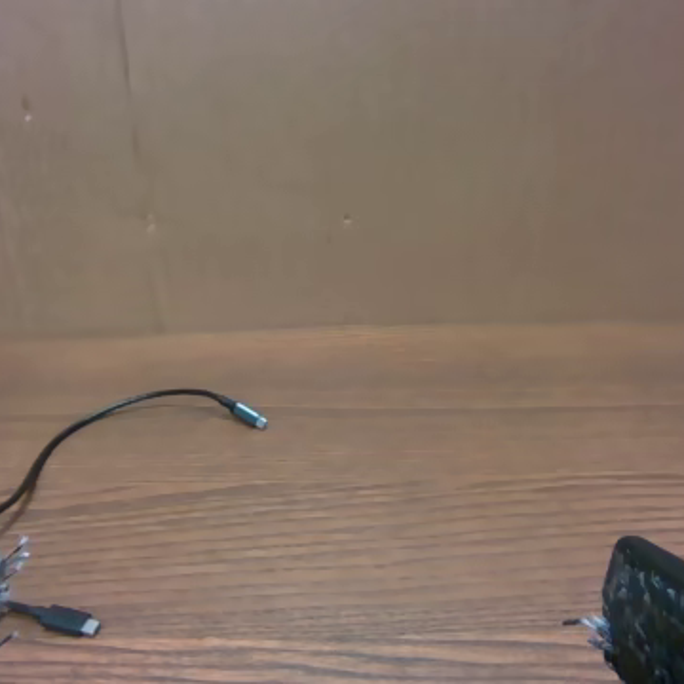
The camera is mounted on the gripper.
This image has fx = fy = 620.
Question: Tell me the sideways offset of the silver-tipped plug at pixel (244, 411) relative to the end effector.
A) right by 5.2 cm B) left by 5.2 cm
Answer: B)

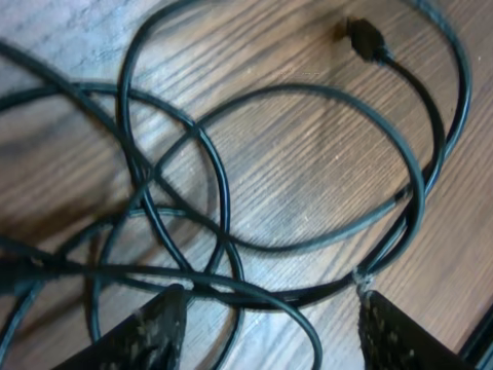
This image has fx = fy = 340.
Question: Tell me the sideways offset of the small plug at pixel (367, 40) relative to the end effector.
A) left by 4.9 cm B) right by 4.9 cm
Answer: B)

